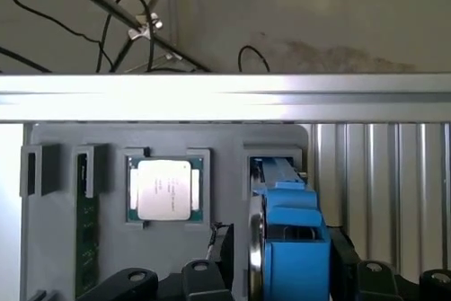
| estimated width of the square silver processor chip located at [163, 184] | 1.9 in |
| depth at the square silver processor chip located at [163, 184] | 9.8 in |
